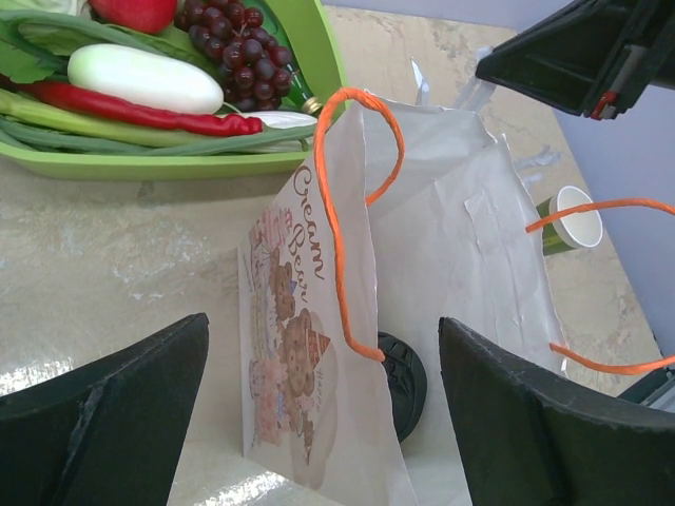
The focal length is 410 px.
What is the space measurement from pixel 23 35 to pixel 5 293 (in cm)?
21.5

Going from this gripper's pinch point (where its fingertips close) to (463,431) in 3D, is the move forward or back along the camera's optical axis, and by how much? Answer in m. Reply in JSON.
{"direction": "back", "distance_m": 0.032}

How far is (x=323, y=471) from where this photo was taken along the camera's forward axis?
22.8cm

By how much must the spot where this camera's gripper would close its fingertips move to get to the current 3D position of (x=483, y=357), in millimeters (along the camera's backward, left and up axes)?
(46, -43, -1)

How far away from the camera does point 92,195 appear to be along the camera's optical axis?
1.291ft

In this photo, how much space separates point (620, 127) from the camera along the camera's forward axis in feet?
2.501

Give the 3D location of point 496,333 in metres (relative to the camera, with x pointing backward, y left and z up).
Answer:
(-0.275, -0.102, -0.052)

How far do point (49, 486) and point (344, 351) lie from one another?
0.489 ft

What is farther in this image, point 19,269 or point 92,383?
point 19,269

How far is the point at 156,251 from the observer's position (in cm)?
40.5

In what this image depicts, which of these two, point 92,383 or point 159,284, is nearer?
point 92,383

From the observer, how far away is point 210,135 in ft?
1.283

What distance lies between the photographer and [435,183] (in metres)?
0.315

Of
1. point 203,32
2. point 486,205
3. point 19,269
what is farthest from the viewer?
point 203,32

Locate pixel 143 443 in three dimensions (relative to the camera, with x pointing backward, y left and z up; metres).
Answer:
(-0.099, 0.049, -0.045)

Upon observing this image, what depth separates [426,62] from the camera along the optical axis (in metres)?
0.679

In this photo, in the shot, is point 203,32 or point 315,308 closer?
point 315,308

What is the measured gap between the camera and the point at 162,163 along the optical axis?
1.152 feet

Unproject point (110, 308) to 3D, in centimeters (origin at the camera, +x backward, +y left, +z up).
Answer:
(-37.2, 21.4, -4.7)

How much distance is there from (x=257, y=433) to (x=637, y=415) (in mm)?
339

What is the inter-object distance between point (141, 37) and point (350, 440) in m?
0.405

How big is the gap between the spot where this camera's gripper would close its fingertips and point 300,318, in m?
0.111

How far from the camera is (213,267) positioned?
1.395 feet

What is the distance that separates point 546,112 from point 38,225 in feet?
2.758

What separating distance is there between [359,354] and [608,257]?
0.730 meters

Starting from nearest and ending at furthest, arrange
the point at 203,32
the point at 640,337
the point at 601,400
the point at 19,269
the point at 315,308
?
the point at 601,400 → the point at 315,308 → the point at 19,269 → the point at 203,32 → the point at 640,337

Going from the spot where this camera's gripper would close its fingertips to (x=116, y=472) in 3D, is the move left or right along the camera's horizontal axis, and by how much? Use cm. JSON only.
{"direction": "left", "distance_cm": 4.0}
